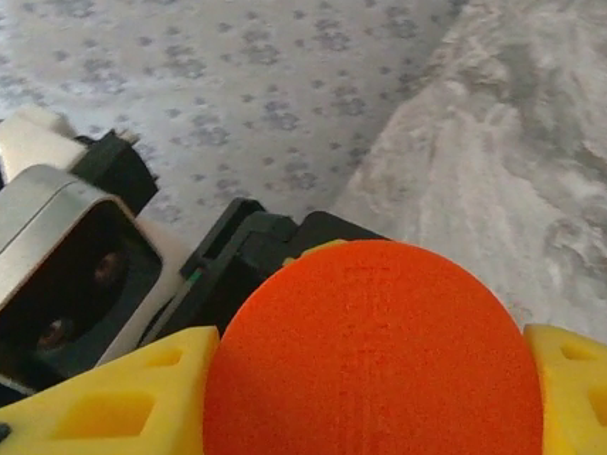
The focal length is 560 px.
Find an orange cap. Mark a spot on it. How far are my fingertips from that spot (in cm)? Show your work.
Where the fingertips would meet: pixel (369, 360), depth ≈ 9.3 cm
Orange cap: pixel (372, 369), depth ≈ 7.8 cm
Ahead = object depth - fingertip depth = 7.8 - 9.3 = -1.5 cm
Right of the fingertips ≈ 0.0 cm
Down from the fingertips ≈ -0.5 cm
Distance = √(ahead² + right² + down²) = √((-1.5)² + 0.0² + (-0.5)²) = 1.6 cm
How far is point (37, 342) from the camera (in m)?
0.123
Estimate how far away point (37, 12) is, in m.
0.564
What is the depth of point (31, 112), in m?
0.149
